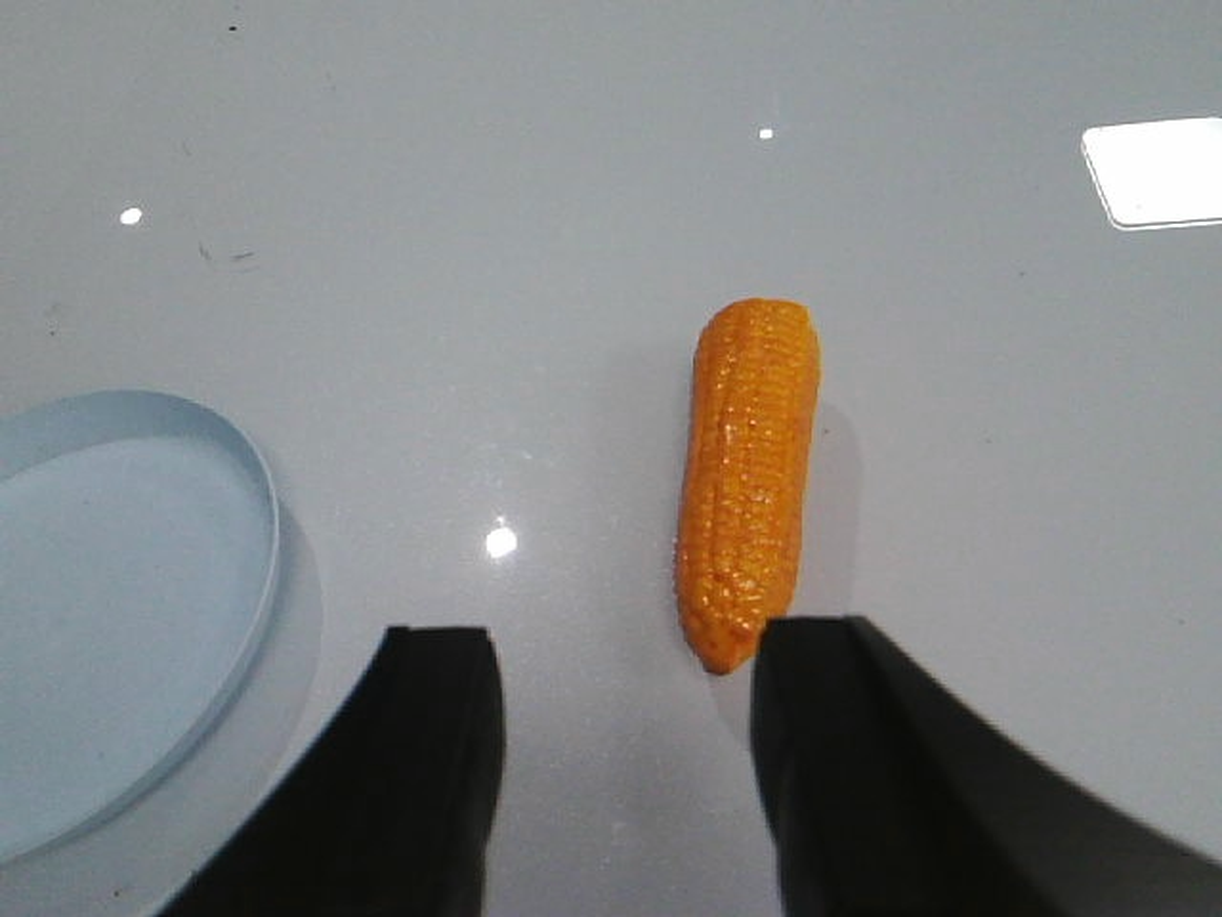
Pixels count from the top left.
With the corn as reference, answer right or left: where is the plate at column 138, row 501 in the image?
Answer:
left
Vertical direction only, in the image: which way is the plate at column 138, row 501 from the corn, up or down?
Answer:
down
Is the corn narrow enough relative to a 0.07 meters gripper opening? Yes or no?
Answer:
yes
